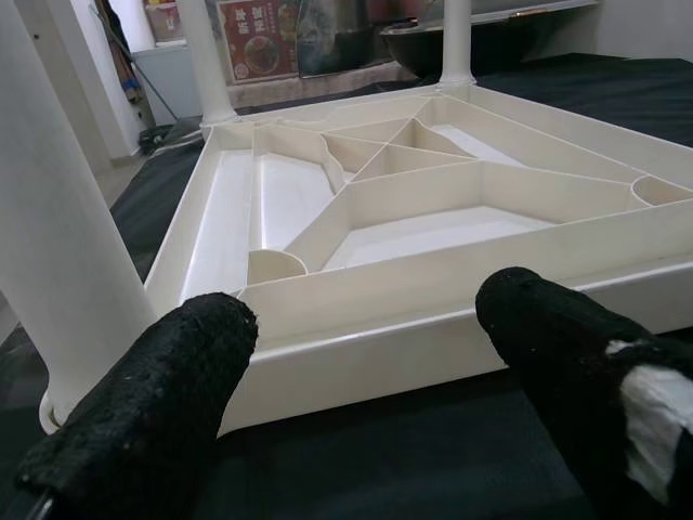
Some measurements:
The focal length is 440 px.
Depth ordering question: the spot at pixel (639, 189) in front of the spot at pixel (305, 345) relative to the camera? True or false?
False
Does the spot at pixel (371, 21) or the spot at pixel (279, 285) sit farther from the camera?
spot at pixel (371, 21)
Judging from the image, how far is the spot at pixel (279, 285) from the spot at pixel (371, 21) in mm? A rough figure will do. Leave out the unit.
1150
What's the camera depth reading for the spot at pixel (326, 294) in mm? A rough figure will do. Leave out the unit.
150
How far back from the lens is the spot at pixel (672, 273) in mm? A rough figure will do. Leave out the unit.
161
